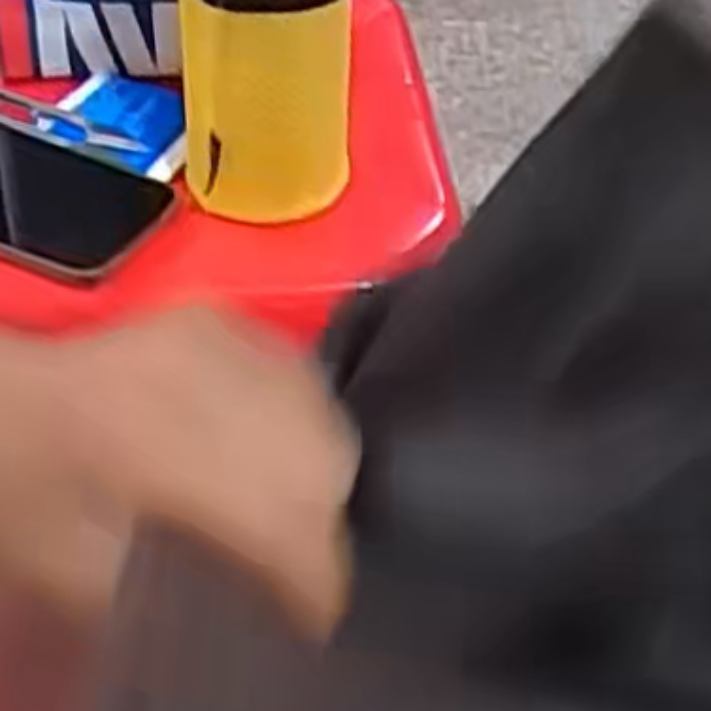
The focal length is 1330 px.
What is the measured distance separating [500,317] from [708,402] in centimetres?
6.8

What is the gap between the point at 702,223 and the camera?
277 mm

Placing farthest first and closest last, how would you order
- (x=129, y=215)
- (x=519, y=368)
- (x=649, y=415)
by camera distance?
(x=129, y=215) → (x=519, y=368) → (x=649, y=415)

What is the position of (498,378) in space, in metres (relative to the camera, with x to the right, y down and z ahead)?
(0.037, 0.006, 0.337)

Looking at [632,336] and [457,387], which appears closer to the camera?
[632,336]

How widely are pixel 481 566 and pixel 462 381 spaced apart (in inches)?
1.86

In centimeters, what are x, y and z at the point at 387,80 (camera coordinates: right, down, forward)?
(1.7, -14.7, 70.4)

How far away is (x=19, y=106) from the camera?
0.642 meters

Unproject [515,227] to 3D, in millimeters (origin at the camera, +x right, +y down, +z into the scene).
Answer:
(40, -32, 328)

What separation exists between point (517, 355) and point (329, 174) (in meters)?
0.288

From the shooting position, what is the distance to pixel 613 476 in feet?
0.999

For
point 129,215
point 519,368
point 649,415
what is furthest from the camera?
point 129,215

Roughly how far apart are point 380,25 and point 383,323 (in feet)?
1.260

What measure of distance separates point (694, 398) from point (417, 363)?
0.093 metres

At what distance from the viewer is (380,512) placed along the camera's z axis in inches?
13.67

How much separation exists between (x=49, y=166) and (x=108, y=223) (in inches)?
1.49

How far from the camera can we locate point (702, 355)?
28.7cm

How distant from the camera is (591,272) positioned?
309mm

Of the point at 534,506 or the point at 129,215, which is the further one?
the point at 129,215

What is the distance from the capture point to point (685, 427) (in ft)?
0.952

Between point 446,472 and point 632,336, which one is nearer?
point 632,336

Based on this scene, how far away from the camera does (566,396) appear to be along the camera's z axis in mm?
319

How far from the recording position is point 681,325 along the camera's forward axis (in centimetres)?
29.0
